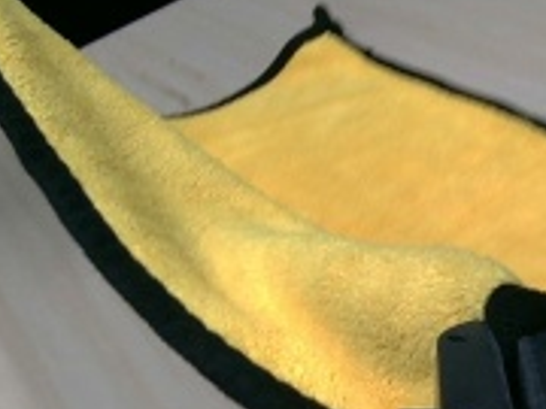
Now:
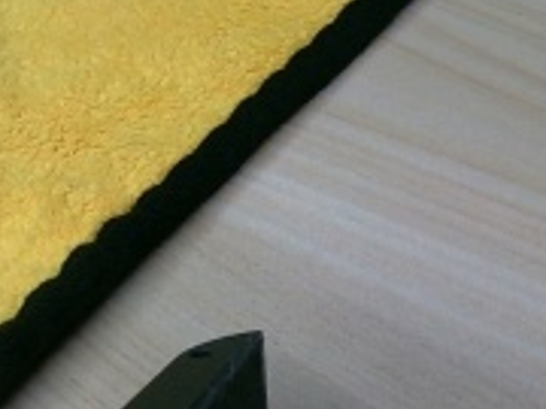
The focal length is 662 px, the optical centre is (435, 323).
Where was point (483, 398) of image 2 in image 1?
out of view
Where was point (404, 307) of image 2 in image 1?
out of view
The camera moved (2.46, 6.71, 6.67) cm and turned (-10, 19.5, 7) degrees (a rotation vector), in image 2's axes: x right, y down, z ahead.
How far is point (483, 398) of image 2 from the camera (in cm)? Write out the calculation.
Match in image 1: out of view, so can't triangulate
Depth ≈ 11.0 cm
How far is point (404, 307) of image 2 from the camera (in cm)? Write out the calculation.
Match in image 1: out of view, so can't triangulate
Depth ≈ 11.9 cm
